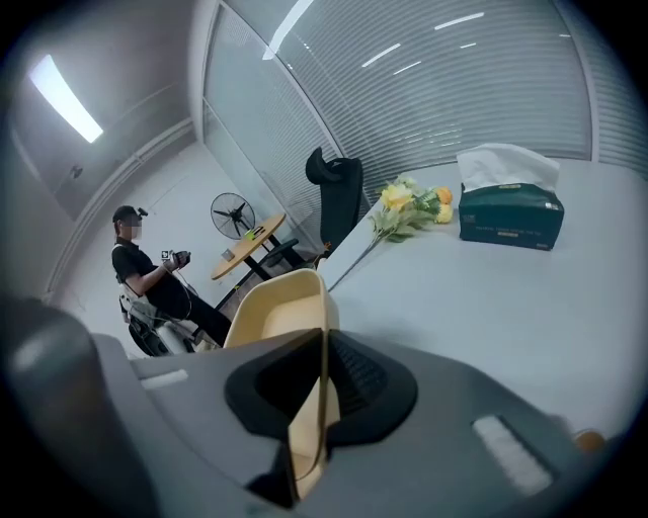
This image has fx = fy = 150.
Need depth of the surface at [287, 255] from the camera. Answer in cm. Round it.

Approx. 110 cm.

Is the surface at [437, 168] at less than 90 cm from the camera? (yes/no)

Yes.

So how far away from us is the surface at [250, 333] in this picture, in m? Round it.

Approx. 0.15 m.

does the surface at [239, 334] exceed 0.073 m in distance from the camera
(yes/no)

Yes.

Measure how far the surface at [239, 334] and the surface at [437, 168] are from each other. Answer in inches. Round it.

Approx. 29 in.

